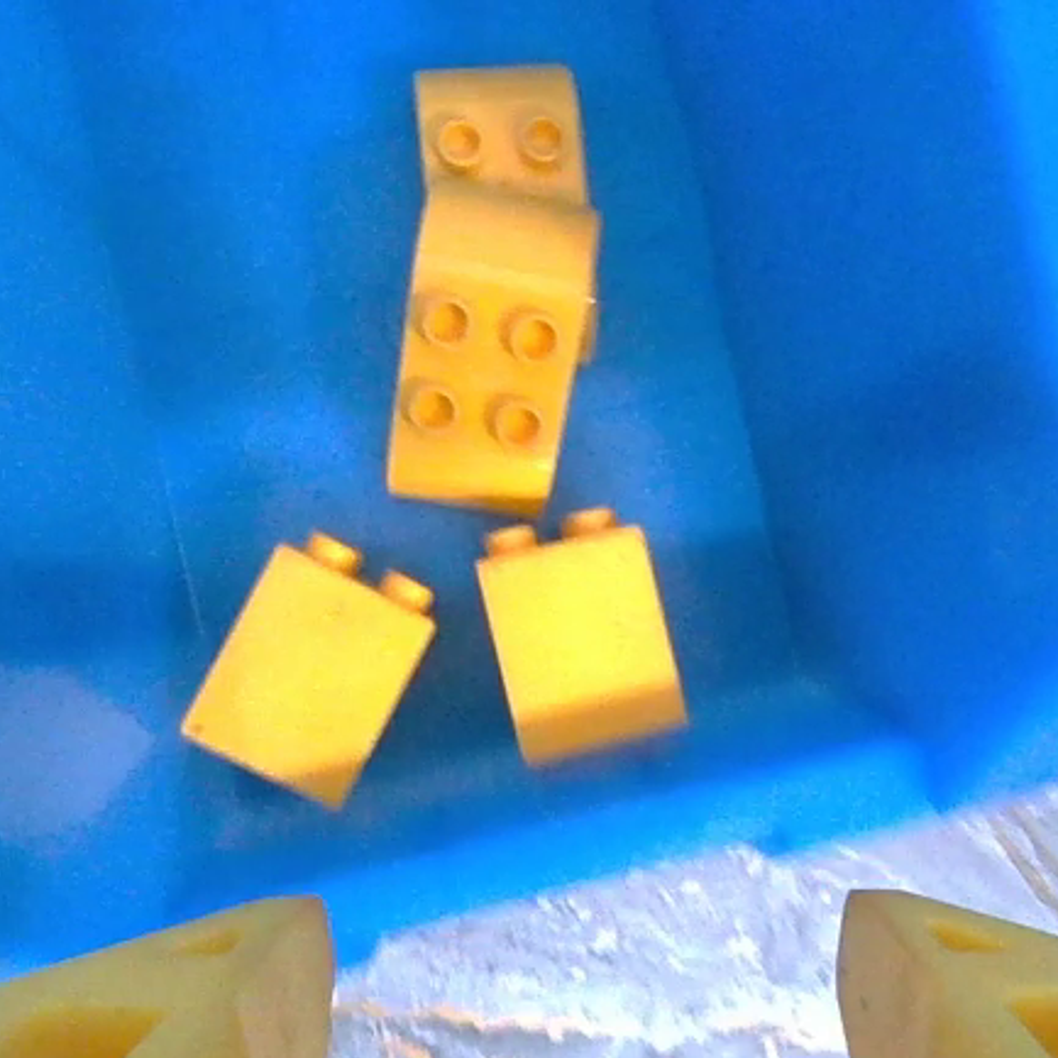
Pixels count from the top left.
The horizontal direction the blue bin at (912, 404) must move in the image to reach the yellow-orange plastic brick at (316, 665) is left.
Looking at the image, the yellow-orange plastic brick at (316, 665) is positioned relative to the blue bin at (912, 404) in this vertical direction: down.
